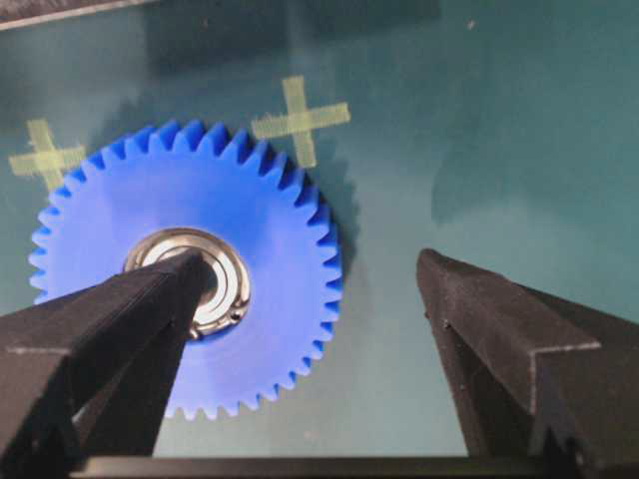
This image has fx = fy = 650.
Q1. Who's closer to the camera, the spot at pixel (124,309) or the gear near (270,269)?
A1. spot at pixel (124,309)

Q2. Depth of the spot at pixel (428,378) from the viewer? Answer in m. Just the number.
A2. 0.208

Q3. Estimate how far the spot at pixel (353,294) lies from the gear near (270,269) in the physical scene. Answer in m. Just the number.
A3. 0.034

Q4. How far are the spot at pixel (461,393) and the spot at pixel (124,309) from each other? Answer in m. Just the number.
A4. 0.067

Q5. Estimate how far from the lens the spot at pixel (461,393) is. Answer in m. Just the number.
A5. 0.128

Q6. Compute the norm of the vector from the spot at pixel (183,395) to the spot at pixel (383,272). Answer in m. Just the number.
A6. 0.069

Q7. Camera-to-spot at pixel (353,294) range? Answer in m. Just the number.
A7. 0.197

